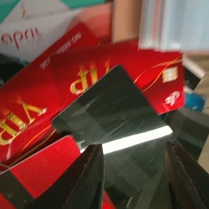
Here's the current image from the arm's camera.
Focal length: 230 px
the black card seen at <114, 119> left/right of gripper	left
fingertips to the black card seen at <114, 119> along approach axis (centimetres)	5
